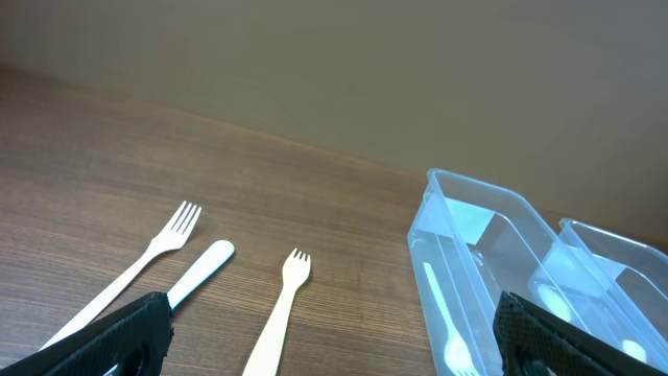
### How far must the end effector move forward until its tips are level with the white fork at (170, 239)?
203 mm

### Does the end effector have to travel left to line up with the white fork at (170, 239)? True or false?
True

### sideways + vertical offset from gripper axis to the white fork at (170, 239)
Left by 159 mm; down by 117 mm

